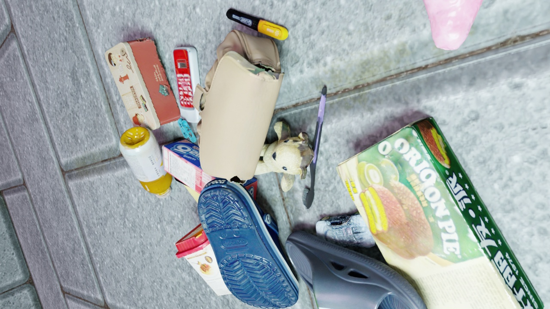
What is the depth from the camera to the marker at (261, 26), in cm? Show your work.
Edge pixels: (226, 13), (288, 35)
Physical size across the view ≈ 9.6 cm
Size in the image = sqrt((288 - 226)^2 + (35 - 13)^2) = 66 px
Focal length ≈ 390 px
Depth = focal length * physical size / size in the image = 390 * 9.6 / 66 = 56.7 cm
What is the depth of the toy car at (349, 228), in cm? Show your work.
Edge pixels: (317, 235), (369, 229)
Physical size across the view ≈ 7.3 cm
Size in the image = sqrt((369 - 317)^2 + (235 - 229)^2) = 52 px
Depth = focal length * physical size / size in the image = 390 * 7.3 / 52 = 54.8 cm
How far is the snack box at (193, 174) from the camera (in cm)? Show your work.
Edge pixels: (162, 146), (256, 198)
Physical size across the view ≈ 19.5 cm
Size in the image = sqrt((256 - 162)^2 + (198 - 146)^2) = 107 px
Depth = focal length * physical size / size in the image = 390 * 19.5 / 107 = 71.1 cm
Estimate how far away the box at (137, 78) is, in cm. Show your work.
Edge pixels: (125, 41), (158, 128)
Physical size across the view ≈ 18.2 cm
Size in the image = sqrt((158 - 125)^2 + (128 - 41)^2) = 93 px
Depth = focal length * physical size / size in the image = 390 * 18.2 / 93 = 76.3 cm
